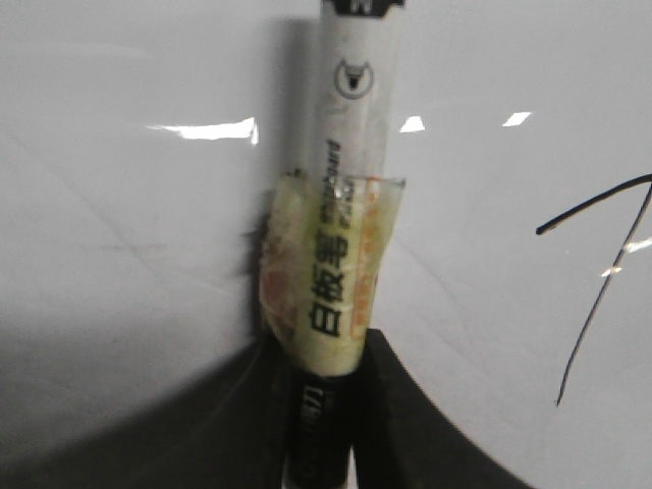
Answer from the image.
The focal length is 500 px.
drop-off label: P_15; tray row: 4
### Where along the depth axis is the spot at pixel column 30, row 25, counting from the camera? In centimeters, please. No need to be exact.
9

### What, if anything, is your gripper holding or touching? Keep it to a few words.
A taped whiteboard marker

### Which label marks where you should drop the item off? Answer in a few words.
P_15

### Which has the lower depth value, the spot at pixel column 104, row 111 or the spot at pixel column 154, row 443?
spot at pixel column 104, row 111

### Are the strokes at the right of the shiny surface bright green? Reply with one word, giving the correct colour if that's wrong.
Black

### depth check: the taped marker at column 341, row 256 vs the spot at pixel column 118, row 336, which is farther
spot at pixel column 118, row 336

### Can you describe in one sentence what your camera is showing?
A whiteboard marker with yellowish tape around it is held in dark gripper jaws in front of a glossy white surface that has dark strokes on the right.

